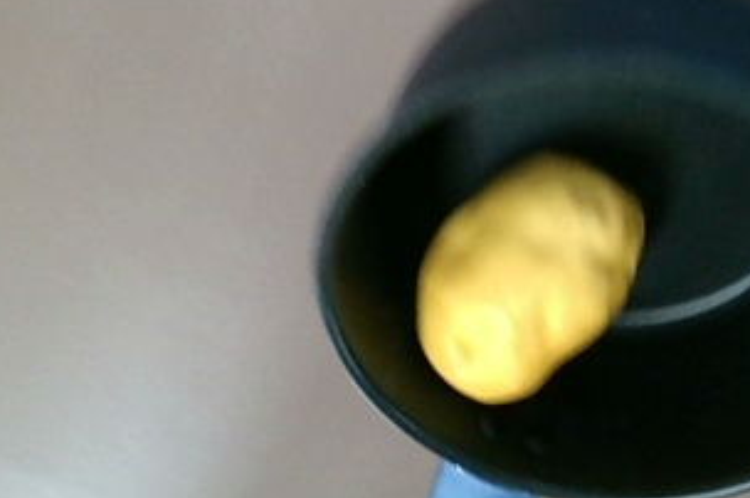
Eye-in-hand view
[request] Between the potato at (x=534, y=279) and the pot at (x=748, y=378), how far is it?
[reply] The distance of the pot at (x=748, y=378) from the potato at (x=534, y=279) is about 0.093 m.
